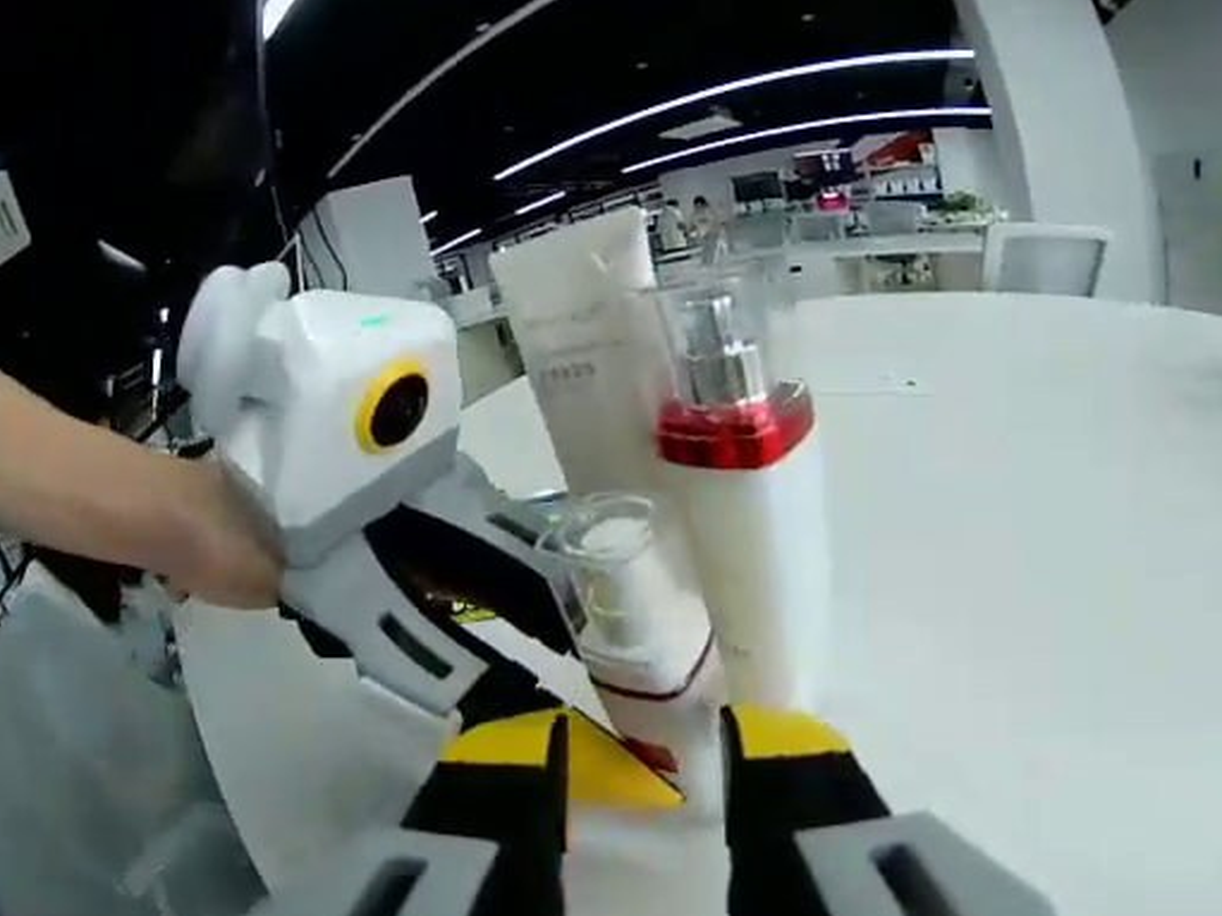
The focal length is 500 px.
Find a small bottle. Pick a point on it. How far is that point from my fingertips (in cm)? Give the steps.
Where the fingertips would meet: at (686, 693), depth ≈ 12.8 cm
Small bottle: at (644, 637), depth ≈ 11.1 cm
Ahead = object depth - fingertip depth = 11.1 - 12.8 = -1.7 cm
Right of the fingertips ≈ -1.1 cm
Down from the fingertips ≈ -2.2 cm
Total distance = √(ahead² + right² + down²) = √((-1.7)² + (-1.1)² + (-2.2)²) = 3.0 cm
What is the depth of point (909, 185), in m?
3.97
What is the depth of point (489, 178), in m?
4.59
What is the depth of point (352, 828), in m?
0.16
